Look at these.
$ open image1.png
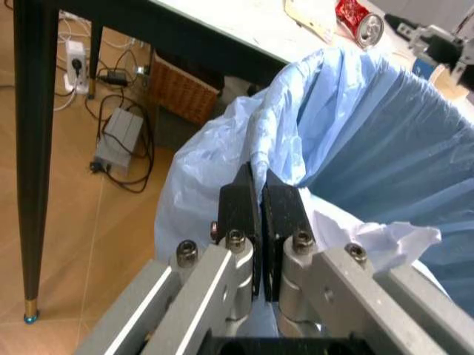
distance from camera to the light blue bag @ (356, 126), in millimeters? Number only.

221

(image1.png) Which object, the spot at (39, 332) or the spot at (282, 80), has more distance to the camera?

spot at (39, 332)

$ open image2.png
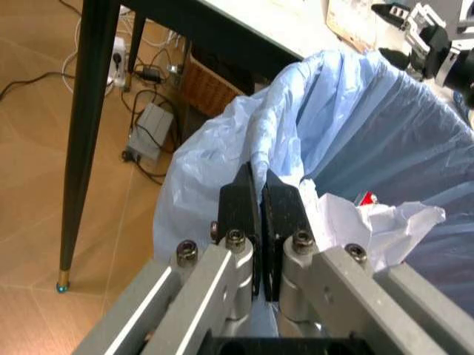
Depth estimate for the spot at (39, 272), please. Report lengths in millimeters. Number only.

721

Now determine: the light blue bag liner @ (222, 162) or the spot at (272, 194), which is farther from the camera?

light blue bag liner @ (222, 162)

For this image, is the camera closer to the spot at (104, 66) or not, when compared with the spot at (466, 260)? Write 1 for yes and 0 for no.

0

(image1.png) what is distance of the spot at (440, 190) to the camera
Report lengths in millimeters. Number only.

214

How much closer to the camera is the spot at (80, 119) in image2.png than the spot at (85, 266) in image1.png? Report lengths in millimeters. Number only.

380

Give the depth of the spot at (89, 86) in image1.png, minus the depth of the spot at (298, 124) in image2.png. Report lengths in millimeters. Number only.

922

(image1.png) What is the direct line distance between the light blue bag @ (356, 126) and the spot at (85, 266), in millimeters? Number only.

881

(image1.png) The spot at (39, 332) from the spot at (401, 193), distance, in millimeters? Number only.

896

